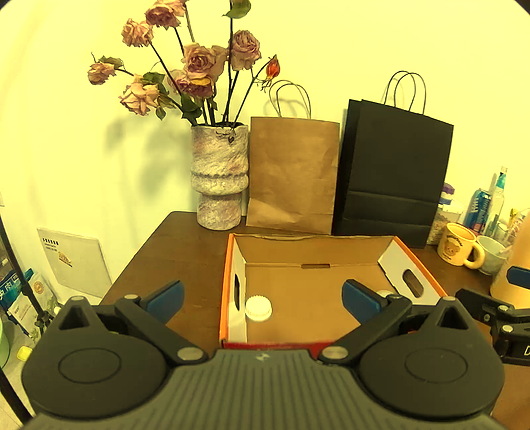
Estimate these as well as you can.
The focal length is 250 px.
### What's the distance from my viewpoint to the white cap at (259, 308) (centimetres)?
34.7

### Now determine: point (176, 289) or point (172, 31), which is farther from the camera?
point (172, 31)

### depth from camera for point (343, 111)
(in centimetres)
53.9

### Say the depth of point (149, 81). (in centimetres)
36.4

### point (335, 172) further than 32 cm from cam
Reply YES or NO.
YES

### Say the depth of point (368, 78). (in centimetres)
49.3

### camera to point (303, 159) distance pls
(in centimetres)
53.9

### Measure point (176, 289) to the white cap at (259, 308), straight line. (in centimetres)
24.3

